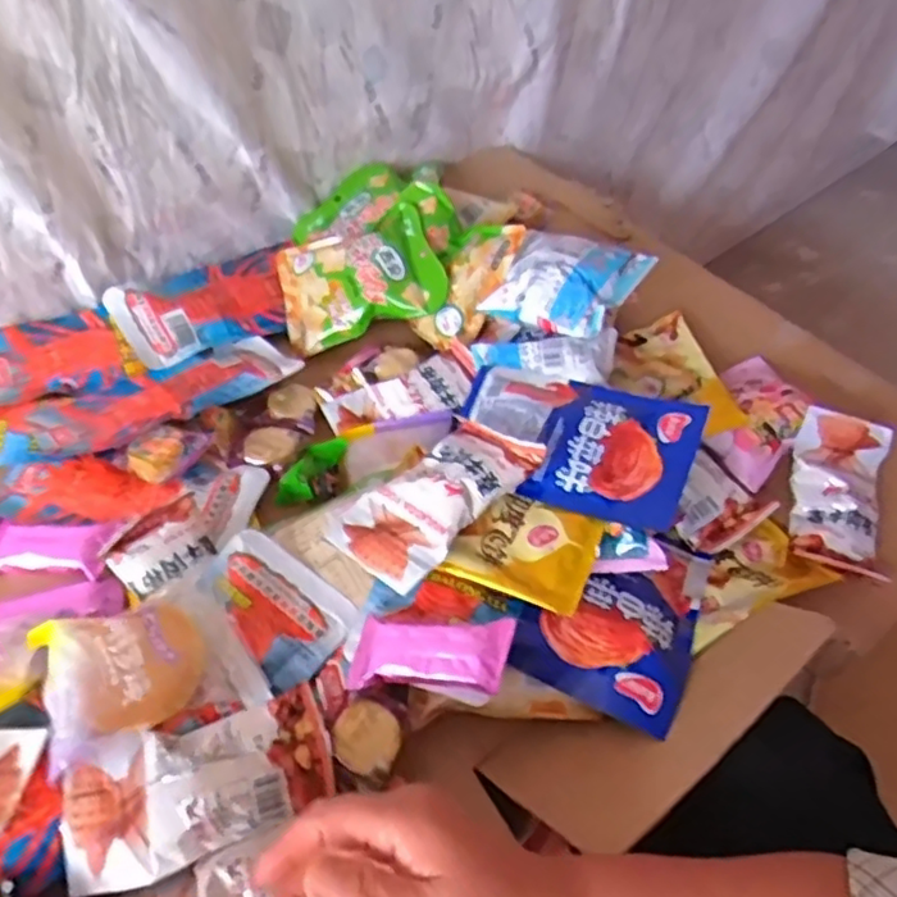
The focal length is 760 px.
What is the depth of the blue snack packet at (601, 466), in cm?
53.5
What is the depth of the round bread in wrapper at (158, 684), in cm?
43.6
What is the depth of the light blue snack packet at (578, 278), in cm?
64.9
